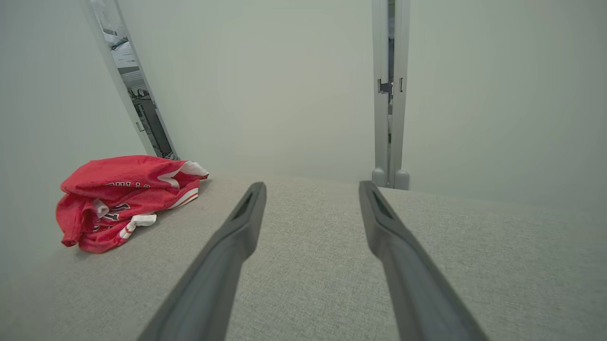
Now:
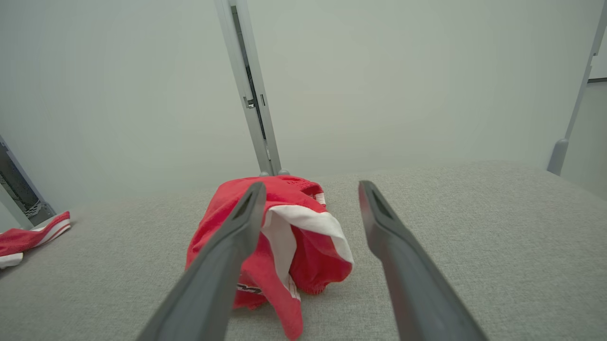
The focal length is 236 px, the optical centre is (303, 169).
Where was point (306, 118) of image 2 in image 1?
[454, 113]
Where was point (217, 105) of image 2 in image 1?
[344, 86]
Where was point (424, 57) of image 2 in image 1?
out of view
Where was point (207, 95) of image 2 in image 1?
[336, 74]
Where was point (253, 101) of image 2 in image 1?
[387, 85]
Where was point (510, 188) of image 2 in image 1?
out of view
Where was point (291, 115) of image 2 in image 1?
[434, 107]
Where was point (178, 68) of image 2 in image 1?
[311, 42]
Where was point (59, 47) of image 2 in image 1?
[204, 16]
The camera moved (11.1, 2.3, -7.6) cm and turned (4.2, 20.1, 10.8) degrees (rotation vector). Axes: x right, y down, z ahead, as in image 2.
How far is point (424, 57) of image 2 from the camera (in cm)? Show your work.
In image 1: out of view, so can't triangulate
Estimated depth ≈ 63.2 cm
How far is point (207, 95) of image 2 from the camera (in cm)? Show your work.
In image 1: (336, 74)
Lens distortion: small
With the camera's turn undone = (336, 74) rotated by (-4.2, -20.1, -10.8) degrees = (236, 95)
Disparity in x = 236 - 207 = 29 px
Pixels from centre = 236 - 303 = -67 px
Depth = (focal length × move right - pixels from centre × move ahead) / disparity = (236 × 11.1 - (-67) × (-7.6)) / 29 = (2619.6 - 509.2) / 29 = 2110.4 / 29 = 72.8 cm
